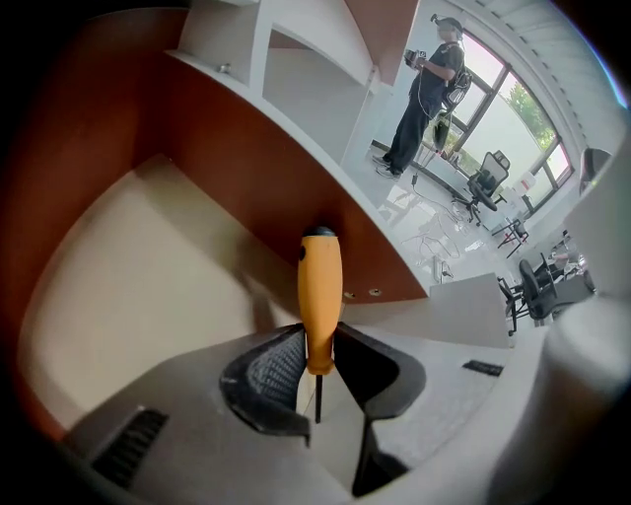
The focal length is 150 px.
Question: closer to camera: the spot at column 314, row 337 or the spot at column 398, row 193?
Answer: the spot at column 314, row 337

Question: The spot at column 322, row 333 from the spot at column 378, row 155, distance? (Unit: inches)
Answer: about 99.1 inches

Question: Give the depth of the spot at column 331, row 331 relative to the camera. (Unit: inches)
Answer: about 3.7 inches

Question: What is the true 3D distance from the spot at column 314, row 337 to the spot at column 398, row 193? (Unit: inches)
Answer: about 65.1 inches

Question: The spot at column 447, row 208 is how far from the camera? (Unit: inches)
Answer: about 63.7 inches

